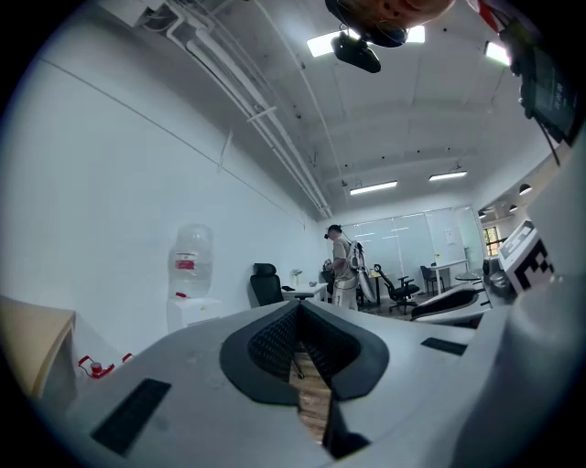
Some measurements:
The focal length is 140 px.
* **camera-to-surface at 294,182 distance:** 3.33 metres
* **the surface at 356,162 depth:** 3.37 metres
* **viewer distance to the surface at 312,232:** 4.01 metres
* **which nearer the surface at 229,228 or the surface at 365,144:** the surface at 229,228
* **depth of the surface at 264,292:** 1.41 metres
